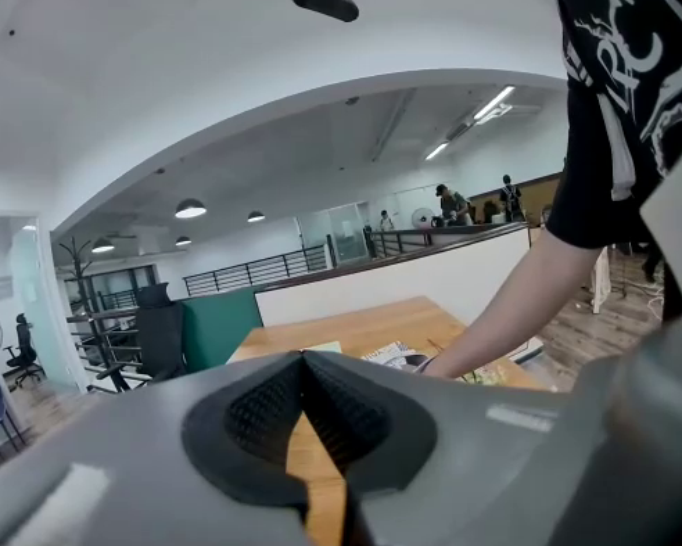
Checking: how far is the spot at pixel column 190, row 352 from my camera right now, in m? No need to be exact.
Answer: 1.32m
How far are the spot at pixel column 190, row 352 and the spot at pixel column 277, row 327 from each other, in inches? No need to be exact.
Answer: 33in
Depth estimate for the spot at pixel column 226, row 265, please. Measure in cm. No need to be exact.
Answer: 650cm
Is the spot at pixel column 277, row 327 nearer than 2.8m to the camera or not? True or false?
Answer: True
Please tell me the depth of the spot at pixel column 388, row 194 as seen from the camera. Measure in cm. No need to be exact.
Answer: 588cm
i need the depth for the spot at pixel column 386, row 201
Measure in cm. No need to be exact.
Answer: 590cm
